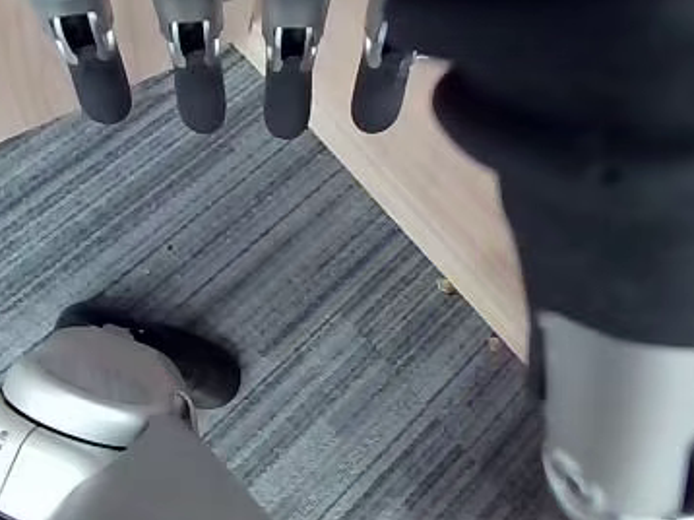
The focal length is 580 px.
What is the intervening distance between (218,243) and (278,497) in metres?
0.263

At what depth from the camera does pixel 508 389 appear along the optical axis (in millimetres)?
681

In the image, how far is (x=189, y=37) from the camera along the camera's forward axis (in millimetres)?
150

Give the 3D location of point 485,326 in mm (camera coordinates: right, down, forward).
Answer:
(152, 73, 688)

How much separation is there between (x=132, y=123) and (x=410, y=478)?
0.478 meters

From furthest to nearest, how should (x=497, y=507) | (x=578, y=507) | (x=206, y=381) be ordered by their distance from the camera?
1. (x=497, y=507)
2. (x=206, y=381)
3. (x=578, y=507)

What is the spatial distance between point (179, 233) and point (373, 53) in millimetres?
514

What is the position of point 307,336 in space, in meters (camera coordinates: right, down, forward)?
(-0.043, 0.080, 0.630)

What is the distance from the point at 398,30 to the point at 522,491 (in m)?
0.679

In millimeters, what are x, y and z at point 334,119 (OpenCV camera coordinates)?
(-14, -153, 633)

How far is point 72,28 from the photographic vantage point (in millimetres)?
130

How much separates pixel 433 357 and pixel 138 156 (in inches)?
15.33

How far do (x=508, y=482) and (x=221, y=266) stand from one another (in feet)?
1.241

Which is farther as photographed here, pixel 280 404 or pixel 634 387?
pixel 280 404

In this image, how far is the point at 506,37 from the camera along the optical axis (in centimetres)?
5.1

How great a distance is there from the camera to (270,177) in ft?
2.134

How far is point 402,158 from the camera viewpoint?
0.635 meters

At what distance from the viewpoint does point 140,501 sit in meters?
0.234

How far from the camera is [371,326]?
65.1cm

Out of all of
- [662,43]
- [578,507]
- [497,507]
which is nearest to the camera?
[662,43]

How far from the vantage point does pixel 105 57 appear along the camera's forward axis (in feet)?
0.477

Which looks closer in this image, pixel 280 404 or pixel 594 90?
pixel 594 90

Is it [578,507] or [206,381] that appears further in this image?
[206,381]
